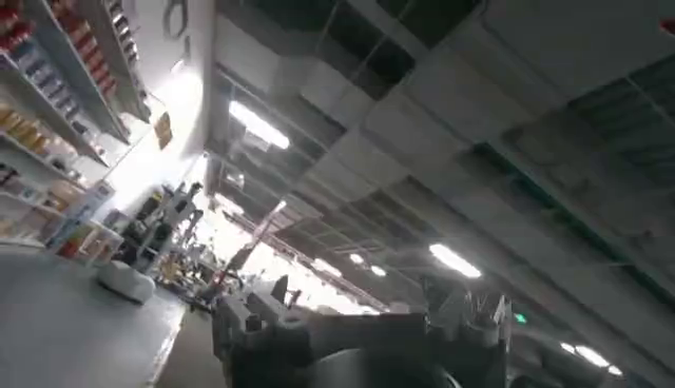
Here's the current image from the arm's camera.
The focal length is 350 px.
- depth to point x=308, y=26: 4.846 metres
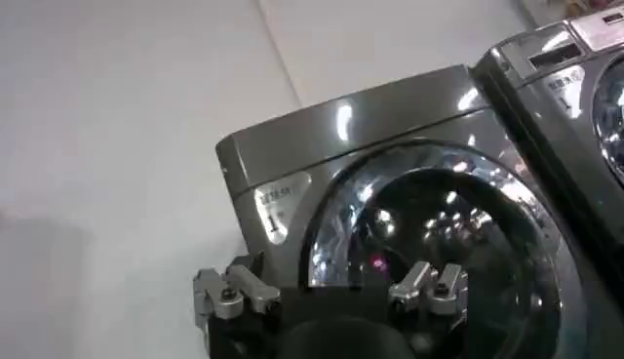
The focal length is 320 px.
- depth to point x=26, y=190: 1.415 metres
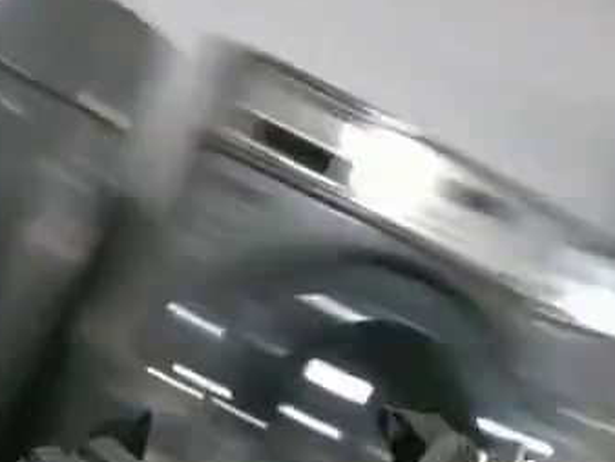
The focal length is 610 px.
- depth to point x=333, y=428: 0.748 metres
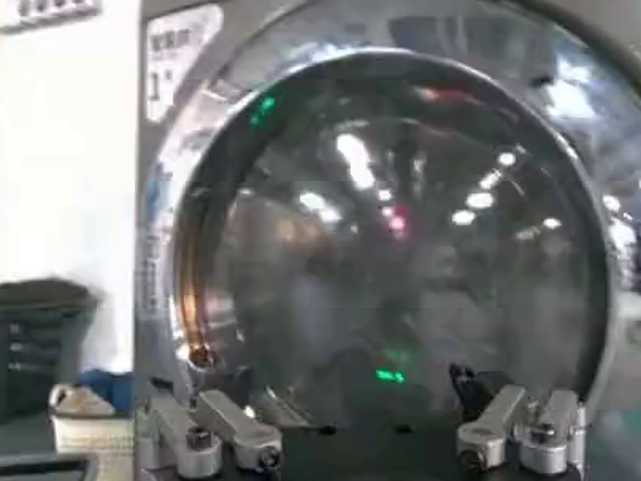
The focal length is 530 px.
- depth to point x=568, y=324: 0.459 metres
